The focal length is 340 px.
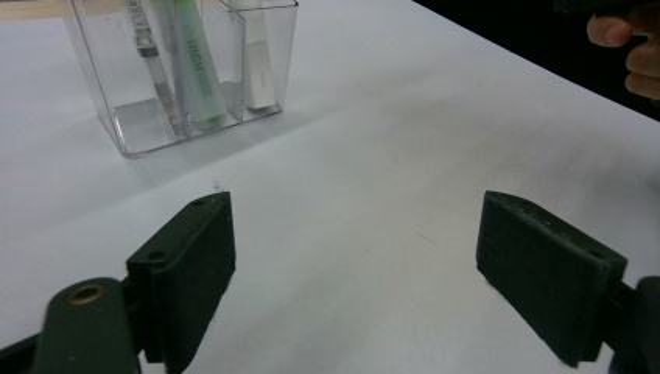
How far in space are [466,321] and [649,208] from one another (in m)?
0.247

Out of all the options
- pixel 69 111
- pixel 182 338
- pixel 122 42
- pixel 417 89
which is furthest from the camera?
pixel 417 89

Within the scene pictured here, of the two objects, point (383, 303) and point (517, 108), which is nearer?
point (383, 303)

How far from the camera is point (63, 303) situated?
0.059 m

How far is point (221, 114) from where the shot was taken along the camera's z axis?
24.2 centimetres

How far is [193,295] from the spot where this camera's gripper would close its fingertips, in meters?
0.059

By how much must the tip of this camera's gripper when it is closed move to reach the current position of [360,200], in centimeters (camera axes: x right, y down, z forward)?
(1.1, 0.1, 12.1)

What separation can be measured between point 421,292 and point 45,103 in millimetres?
282

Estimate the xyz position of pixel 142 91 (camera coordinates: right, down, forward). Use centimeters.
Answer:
(-10.7, -5.5, 19.1)

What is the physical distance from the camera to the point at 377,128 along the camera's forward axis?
29.9 cm

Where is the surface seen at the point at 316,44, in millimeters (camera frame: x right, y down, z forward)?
(-15, -166, 391)

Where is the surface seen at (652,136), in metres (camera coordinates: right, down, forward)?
(0.393, -0.062, 0.408)

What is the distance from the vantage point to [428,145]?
29.7 centimetres

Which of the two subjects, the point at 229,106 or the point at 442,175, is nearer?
the point at 229,106

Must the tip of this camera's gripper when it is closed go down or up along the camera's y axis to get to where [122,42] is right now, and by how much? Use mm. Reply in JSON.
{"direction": "up", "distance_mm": 80}

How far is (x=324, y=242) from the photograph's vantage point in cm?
20.3

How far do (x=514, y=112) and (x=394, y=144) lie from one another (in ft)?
0.595

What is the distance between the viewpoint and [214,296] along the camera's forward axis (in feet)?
0.268

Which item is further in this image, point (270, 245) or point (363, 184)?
point (363, 184)

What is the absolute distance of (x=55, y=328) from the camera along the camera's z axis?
53 millimetres

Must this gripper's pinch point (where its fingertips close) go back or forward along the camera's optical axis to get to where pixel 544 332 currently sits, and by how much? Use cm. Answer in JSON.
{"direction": "back", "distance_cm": 3.8}

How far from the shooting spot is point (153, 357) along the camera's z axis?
0.067 m

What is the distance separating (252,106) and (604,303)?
0.237 meters

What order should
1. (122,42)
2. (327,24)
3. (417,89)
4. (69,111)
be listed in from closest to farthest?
(122,42) → (69,111) → (417,89) → (327,24)

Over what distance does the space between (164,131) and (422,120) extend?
8.84 inches

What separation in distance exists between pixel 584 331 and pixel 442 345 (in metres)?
0.120

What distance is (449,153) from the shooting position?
0.294 m
